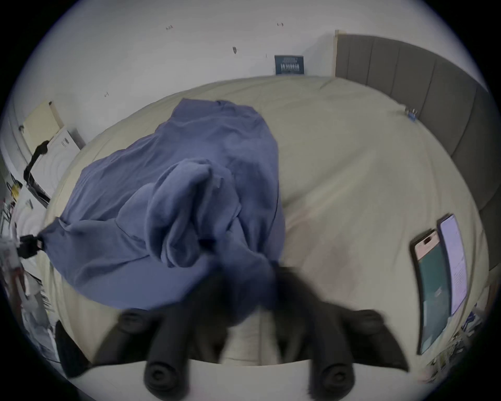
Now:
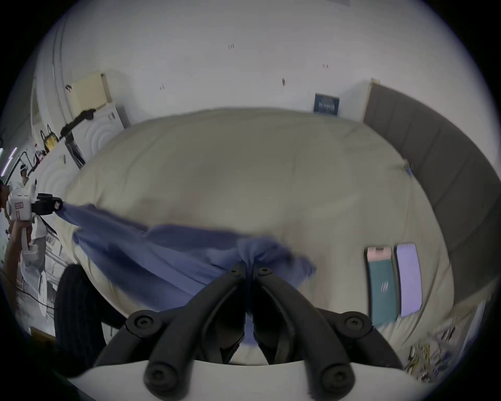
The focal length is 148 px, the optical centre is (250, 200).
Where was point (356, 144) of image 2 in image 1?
[340, 93]
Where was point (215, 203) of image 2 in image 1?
hidden
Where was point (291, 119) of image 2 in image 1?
[250, 83]
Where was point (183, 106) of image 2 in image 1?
[131, 107]
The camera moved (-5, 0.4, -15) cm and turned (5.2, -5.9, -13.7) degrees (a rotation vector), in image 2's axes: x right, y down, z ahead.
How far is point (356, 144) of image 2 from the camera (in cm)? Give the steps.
In image 1: (340, 93)
Lens distortion: too large to triangulate
Depth by eye ≈ 44.0 cm
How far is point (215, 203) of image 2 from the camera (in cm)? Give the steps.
In image 1: hidden, so can't triangulate
Depth by eye ≈ 32.4 cm
